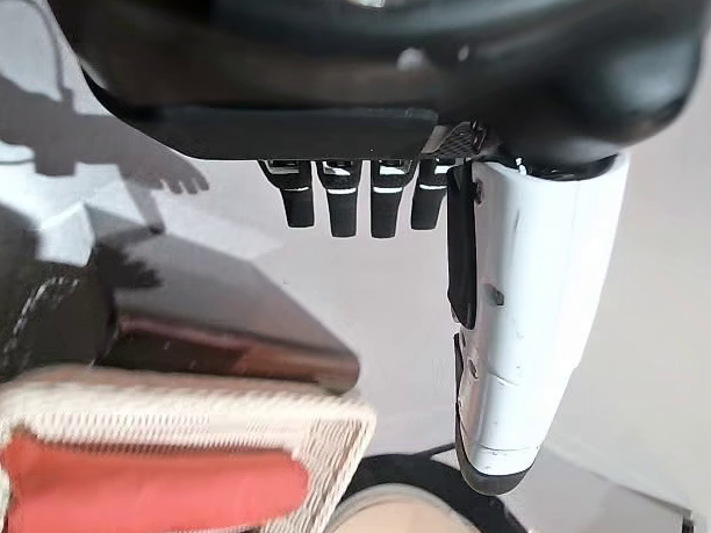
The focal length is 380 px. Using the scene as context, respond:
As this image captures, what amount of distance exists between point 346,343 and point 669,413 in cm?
77.1

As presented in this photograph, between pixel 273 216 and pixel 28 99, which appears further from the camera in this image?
pixel 273 216

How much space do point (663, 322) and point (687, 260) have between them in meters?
0.155

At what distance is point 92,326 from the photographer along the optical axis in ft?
1.623

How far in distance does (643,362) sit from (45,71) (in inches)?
47.42

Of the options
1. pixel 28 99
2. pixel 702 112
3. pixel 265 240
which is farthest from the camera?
pixel 702 112

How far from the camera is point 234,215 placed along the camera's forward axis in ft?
1.921

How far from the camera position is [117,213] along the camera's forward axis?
488 mm

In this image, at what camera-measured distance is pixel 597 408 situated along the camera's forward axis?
2.959 feet

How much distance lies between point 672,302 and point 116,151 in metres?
1.136

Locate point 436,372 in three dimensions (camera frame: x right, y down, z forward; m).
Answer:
(0.223, 0.293, 1.043)

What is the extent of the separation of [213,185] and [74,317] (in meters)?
0.243

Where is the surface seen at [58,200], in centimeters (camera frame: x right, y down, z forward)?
(-34.5, -7.7, 44.7)

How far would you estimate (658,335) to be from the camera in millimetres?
871

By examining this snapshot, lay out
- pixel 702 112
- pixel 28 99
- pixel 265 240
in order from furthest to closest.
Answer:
pixel 702 112, pixel 265 240, pixel 28 99

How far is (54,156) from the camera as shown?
0.436 metres

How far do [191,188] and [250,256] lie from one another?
0.449 feet

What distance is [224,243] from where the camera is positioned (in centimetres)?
58.6

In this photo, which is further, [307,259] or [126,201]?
[307,259]

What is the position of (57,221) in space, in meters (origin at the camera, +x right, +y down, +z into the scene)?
(-0.349, -0.053, 0.451)

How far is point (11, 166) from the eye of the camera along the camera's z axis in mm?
416

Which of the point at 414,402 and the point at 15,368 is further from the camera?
the point at 414,402

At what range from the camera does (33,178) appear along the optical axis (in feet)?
1.407
